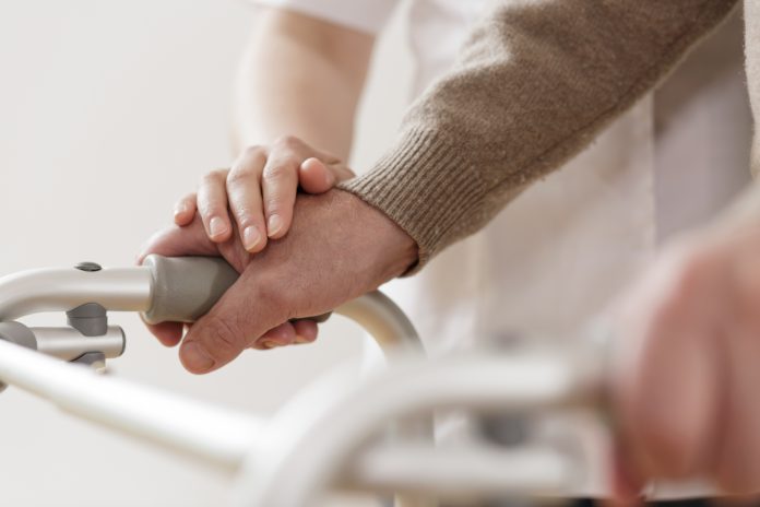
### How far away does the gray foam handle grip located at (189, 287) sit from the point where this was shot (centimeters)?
90.2

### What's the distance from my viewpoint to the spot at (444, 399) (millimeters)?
530

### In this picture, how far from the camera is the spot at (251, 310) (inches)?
35.8

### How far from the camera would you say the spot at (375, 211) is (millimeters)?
941

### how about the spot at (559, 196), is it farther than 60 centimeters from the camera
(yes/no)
Yes.

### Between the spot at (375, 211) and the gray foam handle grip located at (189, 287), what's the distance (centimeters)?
13.0

